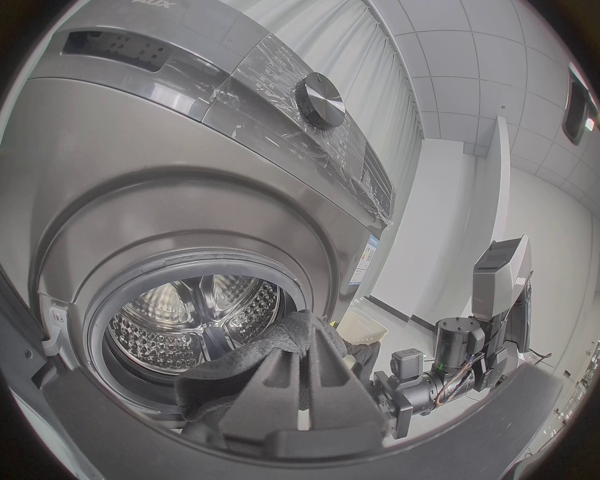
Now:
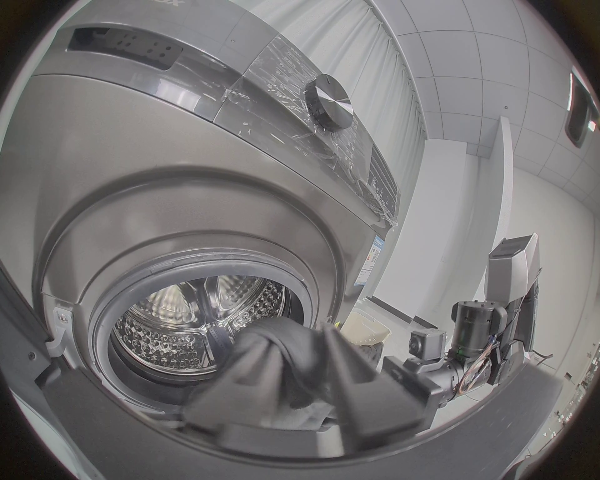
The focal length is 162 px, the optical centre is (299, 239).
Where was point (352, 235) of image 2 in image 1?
[346, 234]
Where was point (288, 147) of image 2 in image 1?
[278, 146]
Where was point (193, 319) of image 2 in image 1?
[189, 319]
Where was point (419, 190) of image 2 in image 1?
[416, 189]
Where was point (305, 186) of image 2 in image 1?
[296, 185]
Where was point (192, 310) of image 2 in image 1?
[188, 310]
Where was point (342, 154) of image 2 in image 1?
[334, 153]
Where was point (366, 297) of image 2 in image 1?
[363, 296]
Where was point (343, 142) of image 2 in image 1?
[335, 140]
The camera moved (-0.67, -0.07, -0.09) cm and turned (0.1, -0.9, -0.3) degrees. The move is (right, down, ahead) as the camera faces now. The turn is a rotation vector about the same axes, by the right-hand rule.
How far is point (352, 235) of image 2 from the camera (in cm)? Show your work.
Match in image 1: (346, 234)
Lens distortion: small
With the camera's turn undone = (346, 234) rotated by (-0.1, 0.9, 0.3) degrees = (349, 235)
Parallax in x = 349 - 352 = -3 px, too small to triangulate
Depth: about 24.8 cm
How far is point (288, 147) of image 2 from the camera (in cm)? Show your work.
Match in image 1: (278, 146)
Lens distortion: too large to triangulate
Depth: about 13.2 cm
